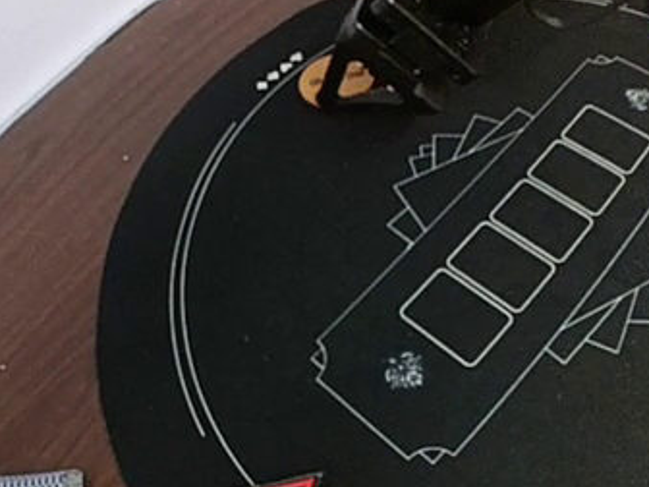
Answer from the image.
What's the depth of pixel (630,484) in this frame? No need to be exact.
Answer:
Approximately 24 cm.
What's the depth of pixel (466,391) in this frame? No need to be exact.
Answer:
Approximately 28 cm.
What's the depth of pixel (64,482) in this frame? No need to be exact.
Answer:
Approximately 28 cm.
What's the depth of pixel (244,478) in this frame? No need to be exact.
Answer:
Approximately 28 cm.
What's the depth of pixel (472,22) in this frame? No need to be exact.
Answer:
Approximately 31 cm.
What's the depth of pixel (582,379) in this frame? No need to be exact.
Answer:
Approximately 27 cm.
